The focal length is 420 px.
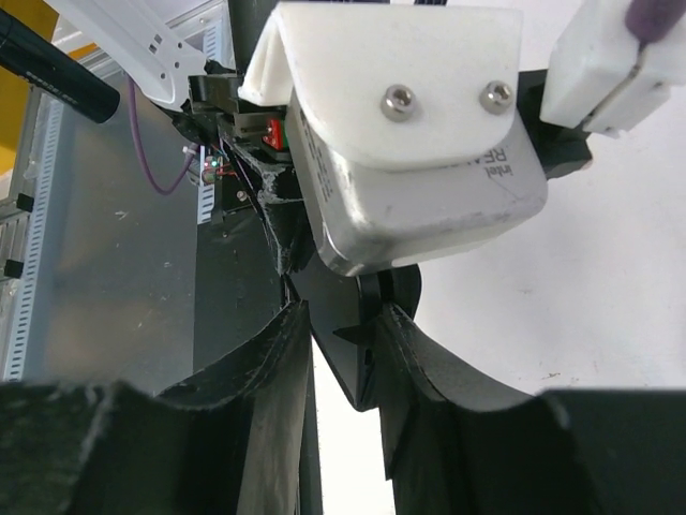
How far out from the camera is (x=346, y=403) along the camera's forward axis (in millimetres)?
427

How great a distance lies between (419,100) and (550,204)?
14.99 inches

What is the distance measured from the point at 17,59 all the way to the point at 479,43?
736 mm

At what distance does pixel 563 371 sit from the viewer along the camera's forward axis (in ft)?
1.187

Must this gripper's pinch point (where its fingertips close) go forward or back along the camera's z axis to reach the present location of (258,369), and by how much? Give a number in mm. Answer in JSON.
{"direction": "back", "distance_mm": 64}

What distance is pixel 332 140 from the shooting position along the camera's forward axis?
0.070 m

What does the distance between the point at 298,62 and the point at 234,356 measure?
0.202 ft

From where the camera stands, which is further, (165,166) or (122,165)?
(122,165)

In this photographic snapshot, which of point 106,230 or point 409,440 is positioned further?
point 106,230

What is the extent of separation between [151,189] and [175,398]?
637 mm

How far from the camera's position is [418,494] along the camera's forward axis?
0.075m

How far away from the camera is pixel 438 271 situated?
426 mm

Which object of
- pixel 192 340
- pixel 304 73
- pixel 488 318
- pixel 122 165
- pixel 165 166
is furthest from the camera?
pixel 122 165

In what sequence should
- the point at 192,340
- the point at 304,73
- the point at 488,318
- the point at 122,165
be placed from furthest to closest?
the point at 122,165
the point at 192,340
the point at 488,318
the point at 304,73

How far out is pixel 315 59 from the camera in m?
0.071

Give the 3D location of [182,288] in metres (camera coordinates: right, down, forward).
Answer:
(-0.216, 0.036, 0.554)

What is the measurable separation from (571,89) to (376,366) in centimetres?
10.8

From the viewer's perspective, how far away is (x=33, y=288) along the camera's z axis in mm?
681

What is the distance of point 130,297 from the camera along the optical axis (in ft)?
1.931

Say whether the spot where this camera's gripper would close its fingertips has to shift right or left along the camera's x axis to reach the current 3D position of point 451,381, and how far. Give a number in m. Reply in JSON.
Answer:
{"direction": "right", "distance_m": 0.021}

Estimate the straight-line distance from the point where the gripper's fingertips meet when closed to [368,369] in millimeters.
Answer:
29

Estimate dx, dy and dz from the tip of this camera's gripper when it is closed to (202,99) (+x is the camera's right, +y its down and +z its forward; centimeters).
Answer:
(-5.9, -8.5, 2.5)

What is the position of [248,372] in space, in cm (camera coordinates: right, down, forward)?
(-1.9, 2.2, 8.3)

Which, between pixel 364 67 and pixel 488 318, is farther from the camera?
pixel 488 318

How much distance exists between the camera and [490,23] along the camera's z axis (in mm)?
82

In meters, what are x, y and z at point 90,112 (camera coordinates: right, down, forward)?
(-0.426, -0.249, 0.692)

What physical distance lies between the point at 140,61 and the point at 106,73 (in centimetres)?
43.1
